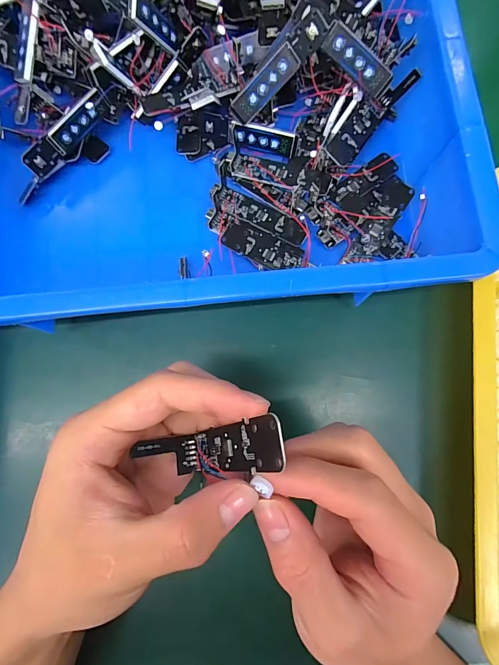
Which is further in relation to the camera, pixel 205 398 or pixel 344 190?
pixel 344 190

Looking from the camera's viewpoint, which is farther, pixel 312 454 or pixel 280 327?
pixel 280 327

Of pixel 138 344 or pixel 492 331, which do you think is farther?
pixel 138 344

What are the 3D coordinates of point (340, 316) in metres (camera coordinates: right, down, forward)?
(0.069, -0.012, 0.266)

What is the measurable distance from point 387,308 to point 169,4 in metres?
0.278

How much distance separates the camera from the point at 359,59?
23.6cm

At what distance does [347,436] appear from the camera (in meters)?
0.150

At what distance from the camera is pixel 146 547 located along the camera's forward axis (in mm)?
121

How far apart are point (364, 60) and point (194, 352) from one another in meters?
0.233

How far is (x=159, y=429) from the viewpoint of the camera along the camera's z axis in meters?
0.171

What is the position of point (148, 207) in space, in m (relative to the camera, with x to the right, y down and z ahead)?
(-0.080, -0.099, 0.278)

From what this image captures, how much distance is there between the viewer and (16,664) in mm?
151

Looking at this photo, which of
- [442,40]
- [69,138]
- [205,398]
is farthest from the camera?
[69,138]

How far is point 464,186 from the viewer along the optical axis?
0.674 ft

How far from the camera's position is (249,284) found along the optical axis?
7.69 inches

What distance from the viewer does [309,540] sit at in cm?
13.0

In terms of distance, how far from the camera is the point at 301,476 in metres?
0.130

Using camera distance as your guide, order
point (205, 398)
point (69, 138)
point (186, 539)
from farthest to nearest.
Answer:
point (69, 138)
point (205, 398)
point (186, 539)

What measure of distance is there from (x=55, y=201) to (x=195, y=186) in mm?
113

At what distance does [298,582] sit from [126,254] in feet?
0.782

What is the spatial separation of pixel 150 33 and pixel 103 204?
12.4 centimetres

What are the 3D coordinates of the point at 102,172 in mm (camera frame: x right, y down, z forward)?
(-119, -130, 284)

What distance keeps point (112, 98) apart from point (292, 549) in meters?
0.330
